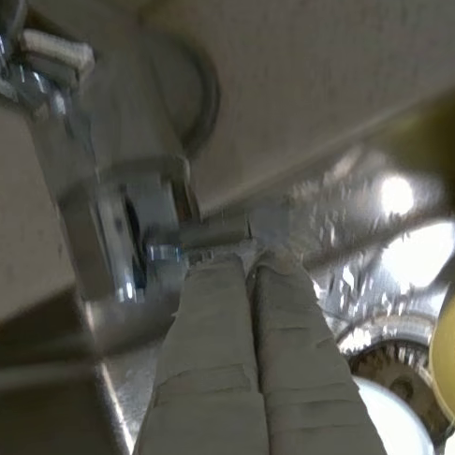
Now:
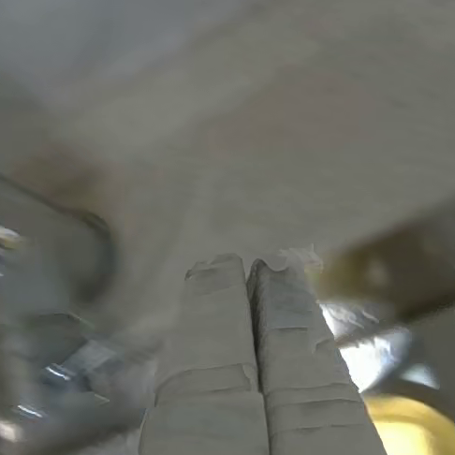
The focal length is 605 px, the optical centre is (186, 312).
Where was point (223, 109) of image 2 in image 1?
out of view
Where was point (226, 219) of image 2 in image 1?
[363, 23]
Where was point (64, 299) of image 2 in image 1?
[163, 140]
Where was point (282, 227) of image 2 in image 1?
[444, 24]
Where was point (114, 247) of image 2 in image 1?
[213, 79]
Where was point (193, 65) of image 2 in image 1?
out of view
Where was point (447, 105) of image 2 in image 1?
out of view
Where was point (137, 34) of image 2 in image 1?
out of view
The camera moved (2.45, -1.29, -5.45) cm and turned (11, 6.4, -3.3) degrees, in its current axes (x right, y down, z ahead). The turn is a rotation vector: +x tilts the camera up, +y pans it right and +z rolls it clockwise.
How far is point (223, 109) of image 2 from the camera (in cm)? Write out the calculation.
Same point in image 1: out of view, so can't triangulate
Estimated depth: about 30.5 cm
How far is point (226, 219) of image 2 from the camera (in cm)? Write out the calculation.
Same point in image 1: (363, 23)
Lens distortion: small
Without the rotation = (363, 23) rotated by (-11, -6.4, 3.3) degrees = (294, 168)
Shift in x = 294 - 226 = 68 px
Pixels from centre = 294 - 186 = 108 px
Depth = (focal length * move right - pixels from centre * move ahead) / shift = (605 * 2.45 - 108 * (-5.45)) / 68 = (1482.25 - (-588.6)) / 68 = 2070.85 / 68 = 30.5 cm
